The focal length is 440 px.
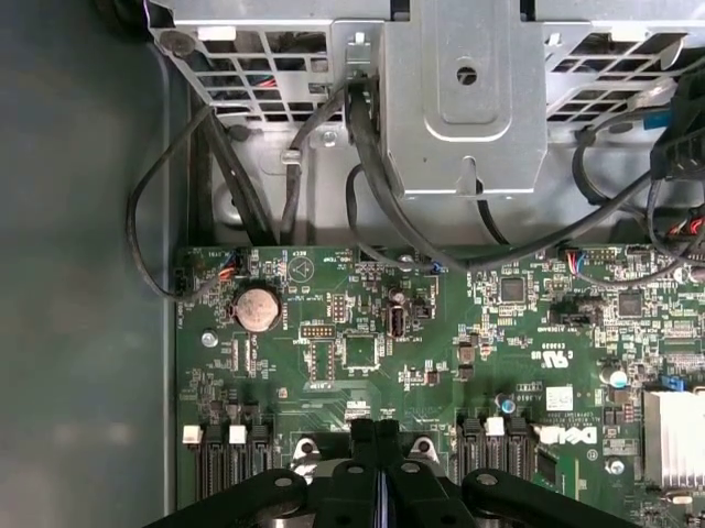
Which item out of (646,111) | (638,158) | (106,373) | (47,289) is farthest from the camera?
(638,158)

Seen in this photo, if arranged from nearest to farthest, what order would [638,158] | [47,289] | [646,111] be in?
[47,289] → [646,111] → [638,158]

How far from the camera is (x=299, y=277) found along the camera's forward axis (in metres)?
0.211

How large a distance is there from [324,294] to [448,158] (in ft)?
0.332

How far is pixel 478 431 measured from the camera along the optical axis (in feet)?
0.649

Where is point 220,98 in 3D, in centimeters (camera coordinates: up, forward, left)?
(7.4, 18.9, 5.6)

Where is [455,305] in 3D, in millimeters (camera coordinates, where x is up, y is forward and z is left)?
(-18, 211, -51)

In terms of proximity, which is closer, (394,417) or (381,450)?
(381,450)

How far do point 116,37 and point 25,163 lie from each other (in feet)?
0.240

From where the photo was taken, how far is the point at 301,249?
21.1 centimetres

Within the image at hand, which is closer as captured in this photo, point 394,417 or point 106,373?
point 106,373

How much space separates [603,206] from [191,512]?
19.9 centimetres

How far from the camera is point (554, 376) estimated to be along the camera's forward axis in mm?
211

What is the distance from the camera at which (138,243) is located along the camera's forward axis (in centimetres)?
17.7

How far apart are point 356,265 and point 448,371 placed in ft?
0.222

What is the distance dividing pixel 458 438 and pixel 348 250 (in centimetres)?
10.4

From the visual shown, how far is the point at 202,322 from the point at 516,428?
0.502 feet

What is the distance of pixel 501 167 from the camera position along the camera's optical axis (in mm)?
130

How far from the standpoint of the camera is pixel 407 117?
130 mm

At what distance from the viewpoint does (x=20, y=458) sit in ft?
0.369

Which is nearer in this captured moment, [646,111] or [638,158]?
[646,111]

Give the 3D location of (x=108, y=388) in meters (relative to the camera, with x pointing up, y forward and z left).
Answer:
(-0.043, 0.155, 0.086)

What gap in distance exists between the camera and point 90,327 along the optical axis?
0.474 feet
